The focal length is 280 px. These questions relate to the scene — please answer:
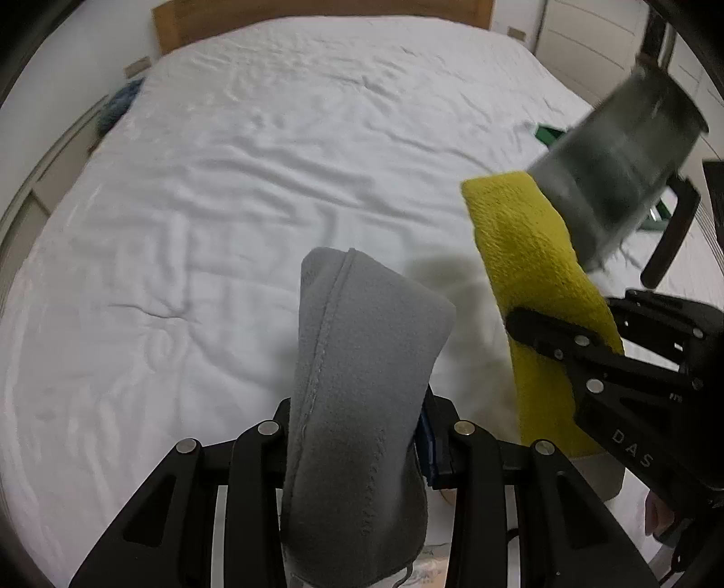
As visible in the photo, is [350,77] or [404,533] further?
[350,77]

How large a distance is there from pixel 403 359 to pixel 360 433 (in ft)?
0.094

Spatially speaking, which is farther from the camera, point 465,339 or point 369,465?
point 465,339

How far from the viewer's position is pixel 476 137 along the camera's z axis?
31.4 cm

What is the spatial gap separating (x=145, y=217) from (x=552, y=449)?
0.393 m

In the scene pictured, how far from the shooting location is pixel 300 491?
2.43 inches

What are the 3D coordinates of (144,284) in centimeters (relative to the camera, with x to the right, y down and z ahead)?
(-21.7, -2.1, 21.9)

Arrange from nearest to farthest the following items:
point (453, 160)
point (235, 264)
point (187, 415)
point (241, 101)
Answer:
point (187, 415) < point (235, 264) < point (453, 160) < point (241, 101)

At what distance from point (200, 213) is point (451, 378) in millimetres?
293

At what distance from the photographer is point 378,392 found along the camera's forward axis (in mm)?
82

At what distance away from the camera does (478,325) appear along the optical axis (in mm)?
219

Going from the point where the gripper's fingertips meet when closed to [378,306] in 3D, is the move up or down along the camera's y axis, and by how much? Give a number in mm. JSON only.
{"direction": "up", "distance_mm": 34}

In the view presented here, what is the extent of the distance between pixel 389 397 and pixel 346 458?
0.024 m

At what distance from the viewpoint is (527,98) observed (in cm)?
41.8

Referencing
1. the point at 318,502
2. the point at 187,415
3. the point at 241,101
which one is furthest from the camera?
the point at 241,101

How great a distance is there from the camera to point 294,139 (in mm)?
295

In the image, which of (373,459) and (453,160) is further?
(453,160)

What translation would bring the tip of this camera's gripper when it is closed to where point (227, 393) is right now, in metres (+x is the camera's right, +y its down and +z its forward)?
(-0.103, 0.034, 0.064)

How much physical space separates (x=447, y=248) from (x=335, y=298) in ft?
0.613

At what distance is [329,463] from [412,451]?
1.22 inches

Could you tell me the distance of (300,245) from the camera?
249 millimetres

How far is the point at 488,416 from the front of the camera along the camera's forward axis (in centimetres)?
18.8

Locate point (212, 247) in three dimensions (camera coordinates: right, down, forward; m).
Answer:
(-0.146, -0.058, 0.247)

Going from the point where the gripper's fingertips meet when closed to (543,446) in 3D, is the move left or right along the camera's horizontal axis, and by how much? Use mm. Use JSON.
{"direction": "right", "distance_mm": 57}

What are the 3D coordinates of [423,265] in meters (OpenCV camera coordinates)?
(0.057, -0.035, 0.239)

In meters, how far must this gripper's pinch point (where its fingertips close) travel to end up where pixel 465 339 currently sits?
0.121

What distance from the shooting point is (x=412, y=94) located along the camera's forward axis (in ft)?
1.186
